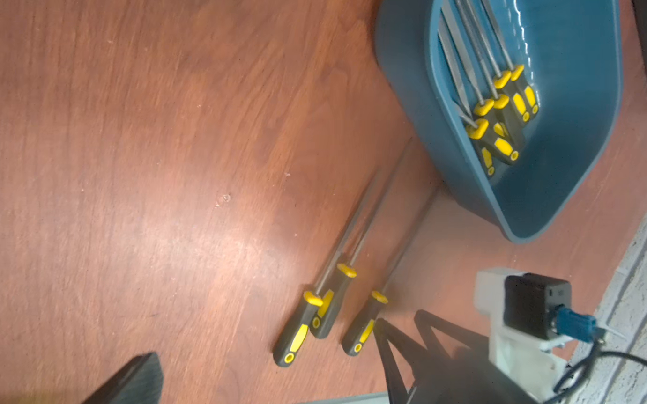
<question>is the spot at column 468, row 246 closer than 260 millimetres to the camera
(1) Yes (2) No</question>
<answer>(2) No</answer>
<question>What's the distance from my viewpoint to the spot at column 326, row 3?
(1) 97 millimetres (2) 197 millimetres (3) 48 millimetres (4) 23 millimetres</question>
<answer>(2) 197 millimetres</answer>
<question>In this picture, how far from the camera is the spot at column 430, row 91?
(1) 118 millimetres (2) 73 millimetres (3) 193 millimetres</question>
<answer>(3) 193 millimetres</answer>
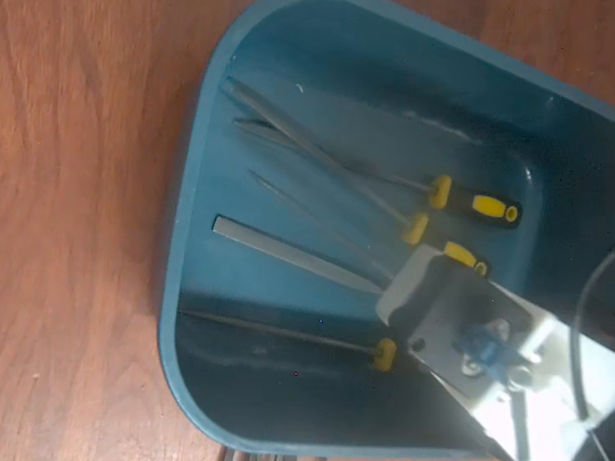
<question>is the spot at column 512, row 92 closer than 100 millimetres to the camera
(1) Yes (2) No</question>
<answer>(2) No</answer>
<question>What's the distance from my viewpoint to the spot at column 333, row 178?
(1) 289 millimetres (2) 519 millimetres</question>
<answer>(1) 289 millimetres</answer>
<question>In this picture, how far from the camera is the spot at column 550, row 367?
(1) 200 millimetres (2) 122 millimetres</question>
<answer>(1) 200 millimetres</answer>
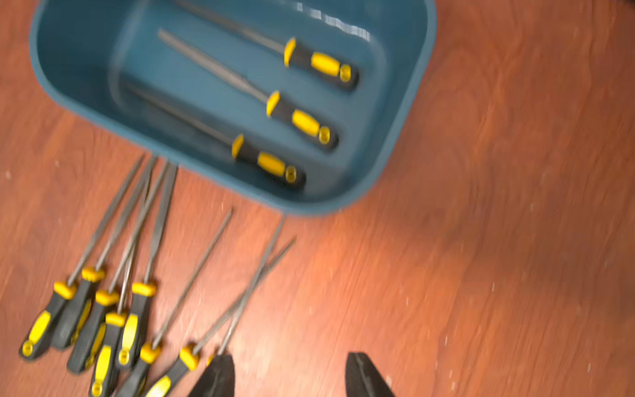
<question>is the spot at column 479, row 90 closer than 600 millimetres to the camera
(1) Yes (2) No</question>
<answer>(1) Yes</answer>
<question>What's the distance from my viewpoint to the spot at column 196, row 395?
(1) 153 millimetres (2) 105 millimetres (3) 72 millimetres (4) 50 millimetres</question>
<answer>(3) 72 millimetres</answer>
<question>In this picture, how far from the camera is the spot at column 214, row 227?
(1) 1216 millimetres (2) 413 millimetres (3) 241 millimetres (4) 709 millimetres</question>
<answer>(3) 241 millimetres</answer>
